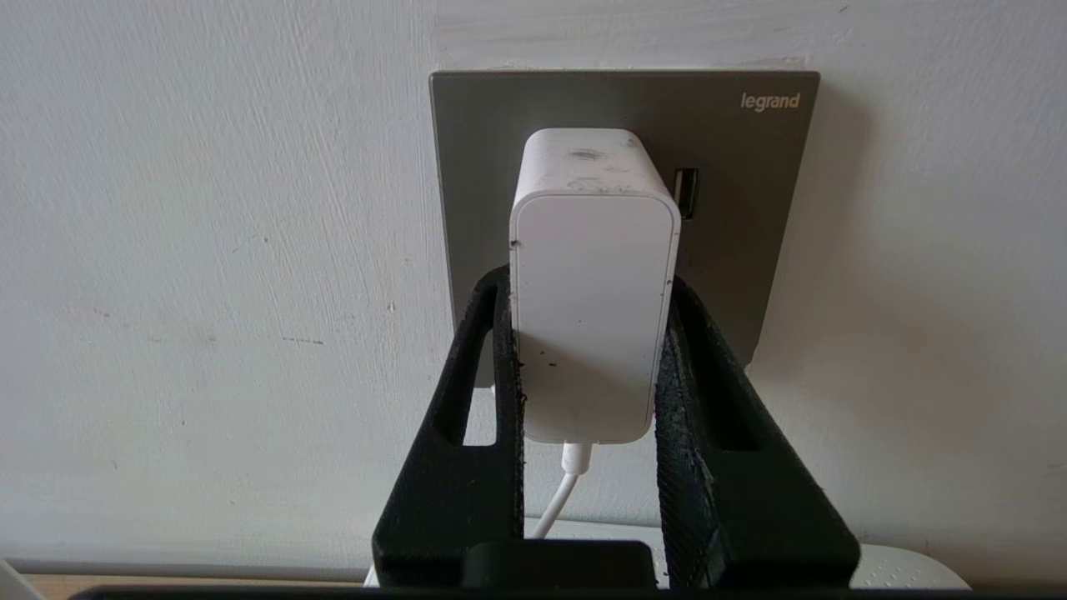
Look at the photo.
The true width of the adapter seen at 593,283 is 30 millimeters.
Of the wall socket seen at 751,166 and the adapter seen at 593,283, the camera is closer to the adapter.
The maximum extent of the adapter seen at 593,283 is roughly 70 millimeters.
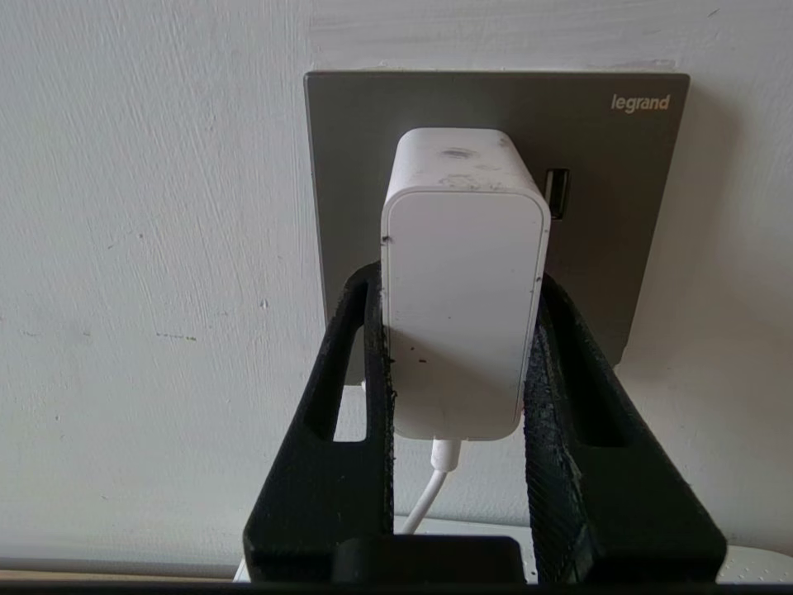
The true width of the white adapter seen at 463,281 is 30 millimeters.
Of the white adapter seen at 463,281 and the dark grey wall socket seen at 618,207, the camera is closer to the white adapter.
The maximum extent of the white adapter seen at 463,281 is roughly 70 millimeters.
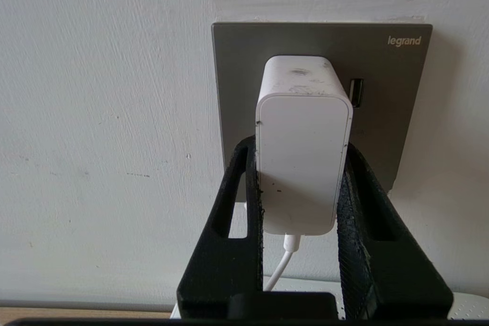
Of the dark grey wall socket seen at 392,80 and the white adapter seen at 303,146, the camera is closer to the white adapter.
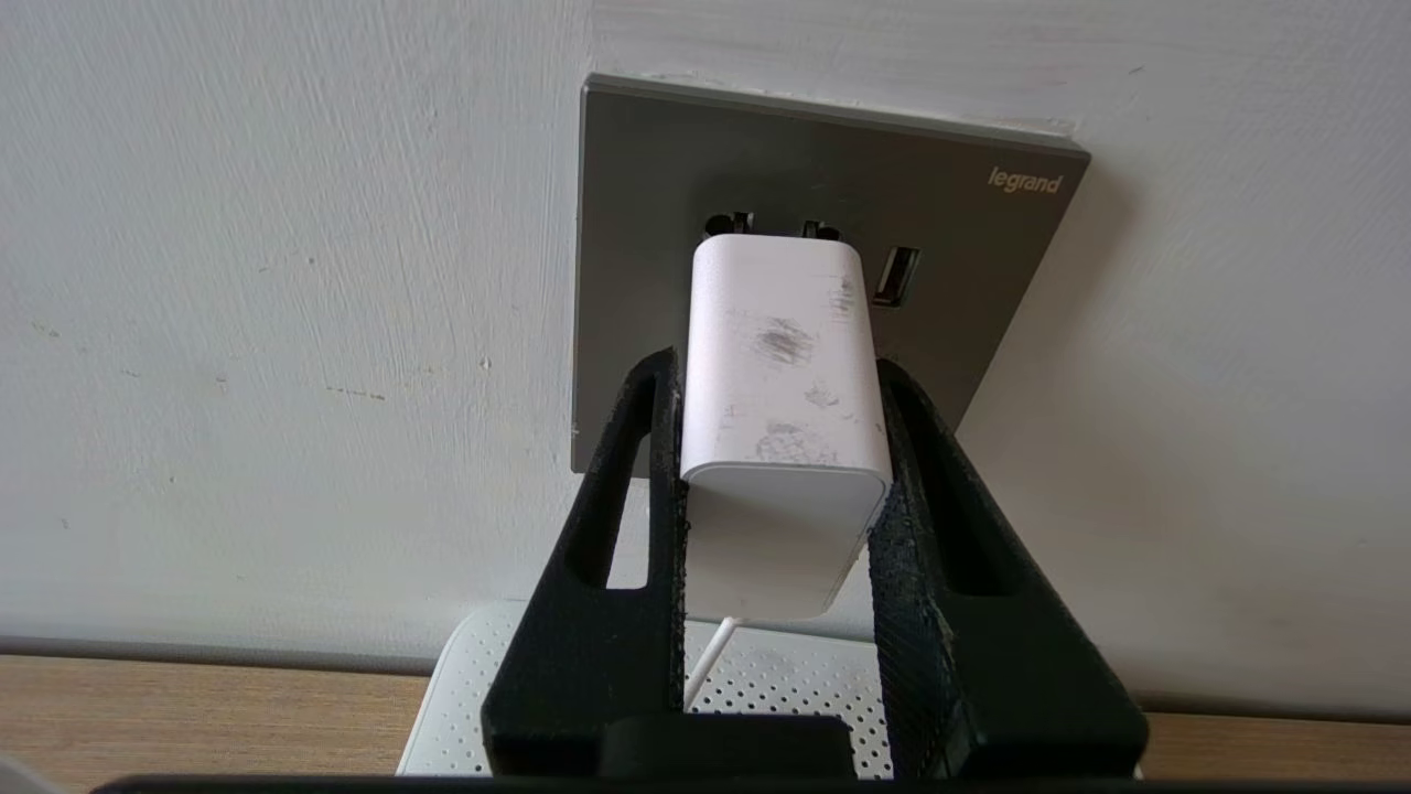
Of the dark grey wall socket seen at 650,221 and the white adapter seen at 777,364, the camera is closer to the white adapter.
